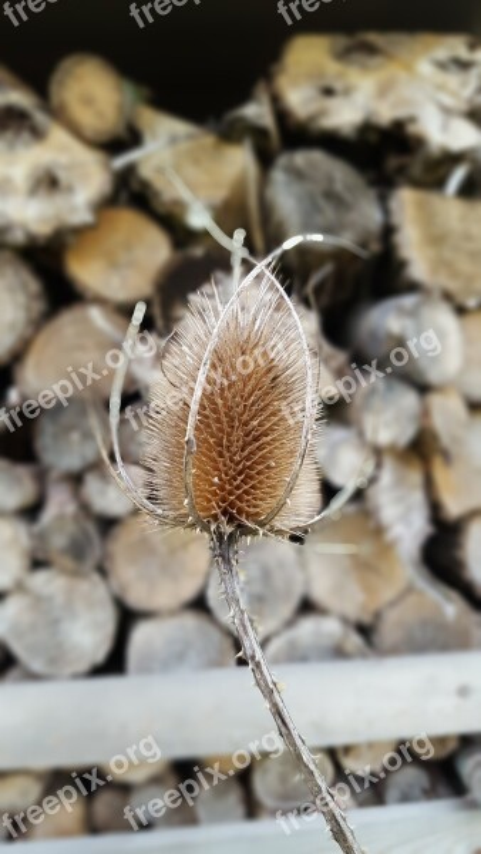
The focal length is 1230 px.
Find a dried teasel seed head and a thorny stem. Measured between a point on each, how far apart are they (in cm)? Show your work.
Dried teasel seed head: pixel (235, 417), depth ~ 31.2 cm
Thorny stem: pixel (275, 698), depth ~ 30.1 cm
Gap in the image plane ~ 6.9 cm
Depth gap = 31.2 - 30.1 = 1.1 cm
Straight-line distance = sqrt(gap in the image plane**2 + depth gap**2) = sqrt(6.9**2 + 1.1**2) = 7.0 cm
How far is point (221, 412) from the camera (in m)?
0.312
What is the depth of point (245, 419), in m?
0.312
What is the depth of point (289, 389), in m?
0.319
